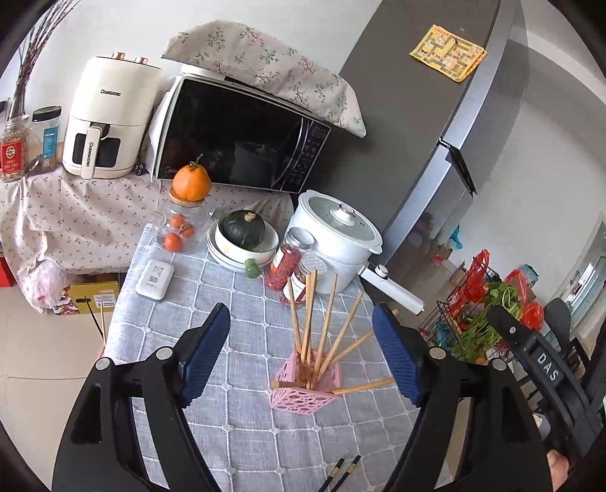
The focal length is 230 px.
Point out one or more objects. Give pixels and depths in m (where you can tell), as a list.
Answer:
- grey fridge [436,114]: 0.543 m
- air fryer [106,117]
- long handle [395,293]: 0.559 m
- pink perforated holder [306,394]: 0.264 m
- white box [155,278]: 0.367 m
- dark squash [242,231]: 0.489 m

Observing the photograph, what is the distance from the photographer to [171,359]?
0.067 meters

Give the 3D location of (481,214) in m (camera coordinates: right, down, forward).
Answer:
(2.030, -0.379, 2.066)

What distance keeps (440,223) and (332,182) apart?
488 millimetres

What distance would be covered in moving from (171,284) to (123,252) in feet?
0.892

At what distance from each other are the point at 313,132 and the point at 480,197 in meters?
2.501

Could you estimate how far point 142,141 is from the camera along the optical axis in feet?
1.466

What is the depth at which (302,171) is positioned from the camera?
68.3 centimetres

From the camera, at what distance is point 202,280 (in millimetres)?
444

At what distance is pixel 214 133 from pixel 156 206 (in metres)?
0.245

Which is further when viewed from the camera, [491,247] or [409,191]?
[491,247]

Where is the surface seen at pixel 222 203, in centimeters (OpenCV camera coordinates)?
(-23.3, -12.8, 64.0)

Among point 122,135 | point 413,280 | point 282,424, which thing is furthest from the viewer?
point 413,280

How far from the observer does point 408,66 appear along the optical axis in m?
0.566

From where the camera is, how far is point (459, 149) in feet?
1.686

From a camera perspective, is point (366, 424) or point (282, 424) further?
point (366, 424)

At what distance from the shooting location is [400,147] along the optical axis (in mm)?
649

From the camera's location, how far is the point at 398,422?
0.338 metres
